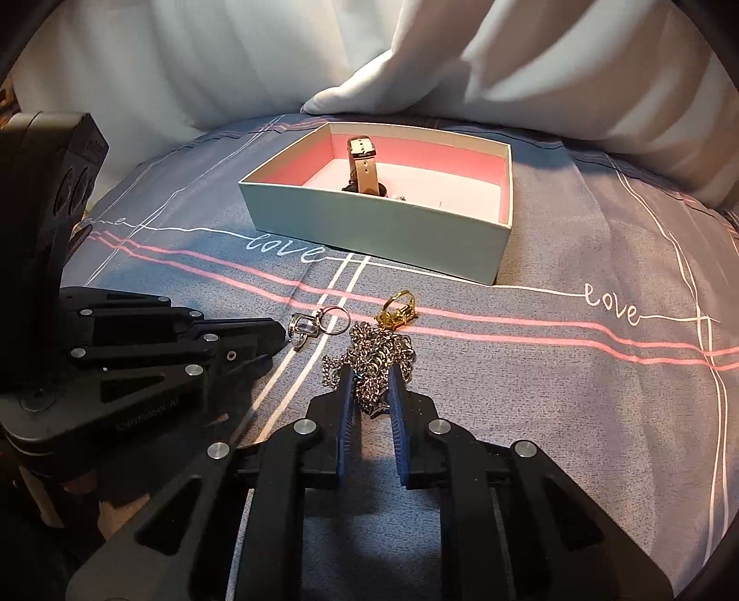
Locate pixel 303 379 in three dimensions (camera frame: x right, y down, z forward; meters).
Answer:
(-0.033, 0.041, 0.140)

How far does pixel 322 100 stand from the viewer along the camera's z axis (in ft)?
1.253

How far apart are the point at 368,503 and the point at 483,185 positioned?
0.276 metres

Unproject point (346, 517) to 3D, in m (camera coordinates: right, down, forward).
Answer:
(-0.009, 0.090, 0.092)

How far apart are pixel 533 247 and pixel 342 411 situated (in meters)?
0.182

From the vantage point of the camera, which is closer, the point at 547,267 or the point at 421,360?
the point at 421,360

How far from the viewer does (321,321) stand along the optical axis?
6.54 inches

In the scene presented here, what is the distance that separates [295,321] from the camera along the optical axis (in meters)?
0.167

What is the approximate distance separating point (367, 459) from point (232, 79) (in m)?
0.630

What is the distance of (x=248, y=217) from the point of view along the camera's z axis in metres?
0.237

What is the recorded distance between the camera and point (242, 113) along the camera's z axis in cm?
49.5

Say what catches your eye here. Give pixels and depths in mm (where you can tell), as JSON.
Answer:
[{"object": "open box", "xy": [384, 231], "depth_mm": 176}, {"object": "gold ring", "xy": [397, 312]}, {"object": "silver chain", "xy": [377, 358]}, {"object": "bedspread", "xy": [554, 393], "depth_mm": 114}]

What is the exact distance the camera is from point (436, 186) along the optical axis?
9.89 inches

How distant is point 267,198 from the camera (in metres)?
0.193

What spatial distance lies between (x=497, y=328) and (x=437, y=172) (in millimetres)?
192

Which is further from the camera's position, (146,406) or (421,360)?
(421,360)

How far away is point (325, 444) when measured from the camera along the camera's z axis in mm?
73

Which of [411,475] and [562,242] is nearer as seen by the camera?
[411,475]
